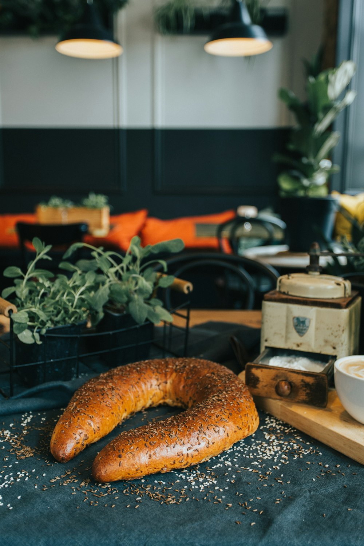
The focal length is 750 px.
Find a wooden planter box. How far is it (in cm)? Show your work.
Position in the image: (76, 217)
Endpoints: (35, 212), (109, 221)
Size in the image = √((109 - 35)² + (221 - 212)²) = 75 px
True size ≈ 32.0 cm
Depth = focal length × true size / size in the image = 750 × 32.0 / 75 = 320.0 cm
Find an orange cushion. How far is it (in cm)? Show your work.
Position in the image: (184, 230)
Endpoints: (141, 234), (234, 217)
Size in the image = √((234 - 141)² + (234 - 217)²) = 95 px
True size ≈ 41.5 cm
Depth = focal length × true size / size in the image = 750 × 41.5 / 95 = 327.6 cm
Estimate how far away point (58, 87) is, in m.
3.799
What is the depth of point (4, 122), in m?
3.853
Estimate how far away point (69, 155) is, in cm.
387.6
